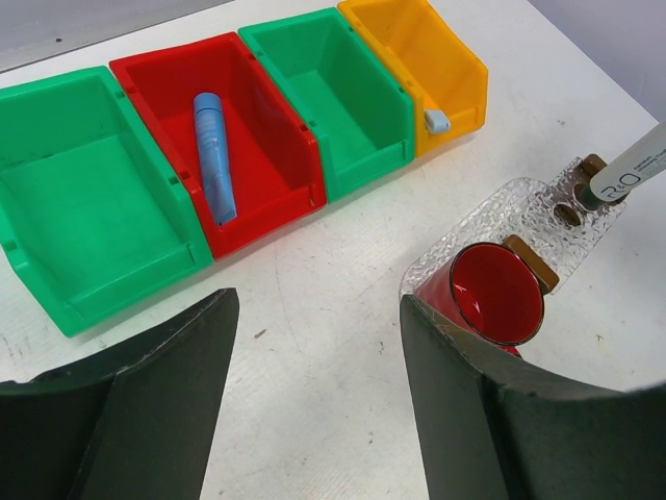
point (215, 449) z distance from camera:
31.7 cm
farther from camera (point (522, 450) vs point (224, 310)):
Point (224, 310)
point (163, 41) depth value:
45.8 cm
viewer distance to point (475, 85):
47.3 cm
